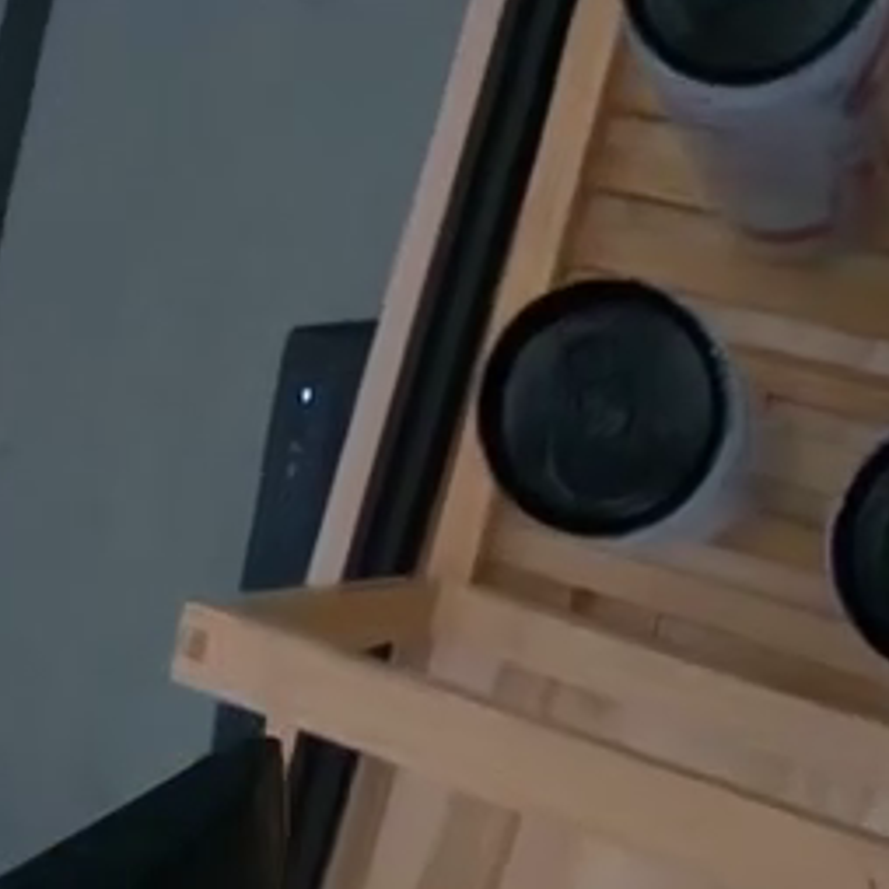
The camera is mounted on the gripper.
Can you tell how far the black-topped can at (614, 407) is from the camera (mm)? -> ~238 millimeters
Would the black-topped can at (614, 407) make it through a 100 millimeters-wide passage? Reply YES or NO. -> YES
